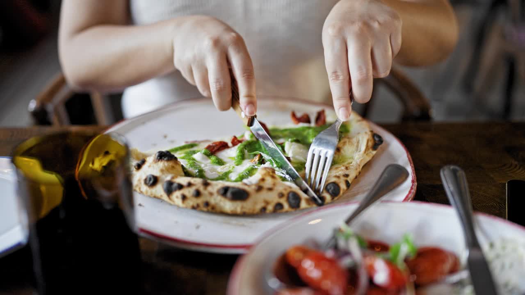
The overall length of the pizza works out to 235 millimetres.
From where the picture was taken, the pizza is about 627 millimetres away.
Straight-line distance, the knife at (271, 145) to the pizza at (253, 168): 31 millimetres.
